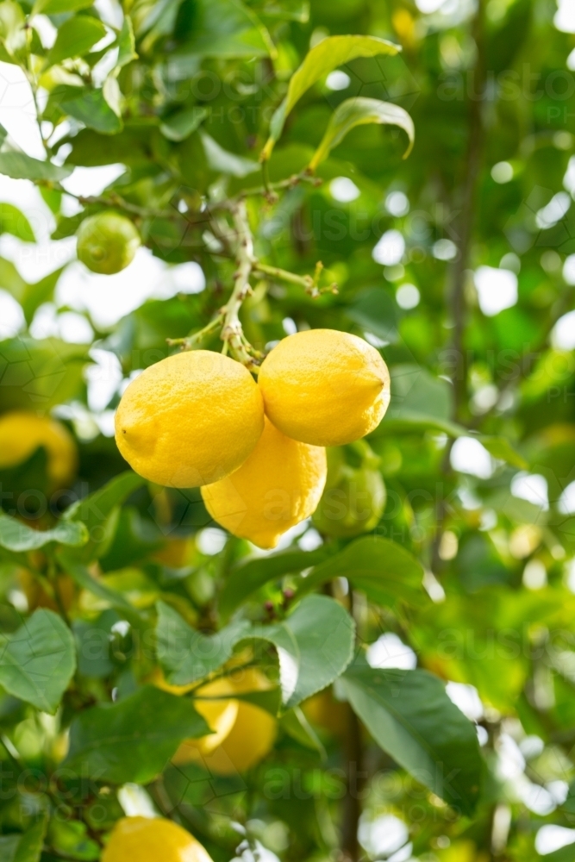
**If you measured the longest edge of the unripe green lemon @ 350,497 and of the cluster of lemons @ 253,425, which would be greater?**
The cluster of lemons.

**From this photo, how wide is the green leaf @ 420,729?**
1.9 inches.

**To grasp the unripe green lemon @ 350,497, what opening width is needed?**
1.5 inches.

**Am I right that the lemon @ 190,419 is wider than 1.9 inches? Write 1 for yes and 0 for no.**
1

**What is the Euclidean distance between the cluster of lemons @ 253,425 and the lemon @ 190,419?**
1.3 inches.

